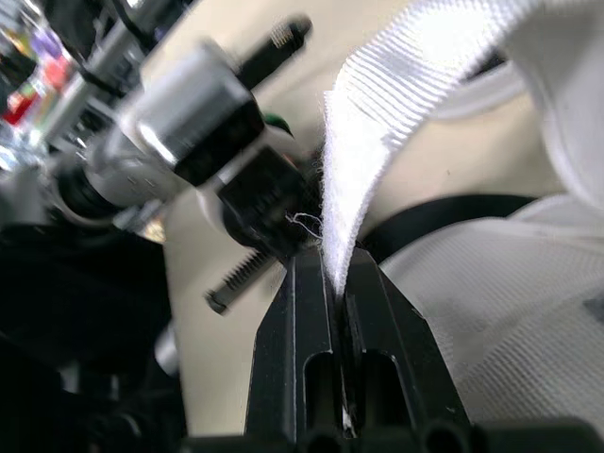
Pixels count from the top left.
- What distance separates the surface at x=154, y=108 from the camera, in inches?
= 5.1
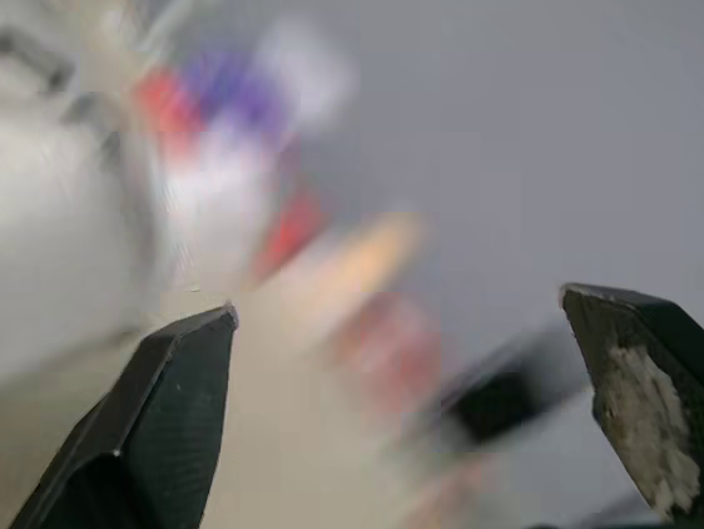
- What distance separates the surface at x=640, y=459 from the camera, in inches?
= 2.9
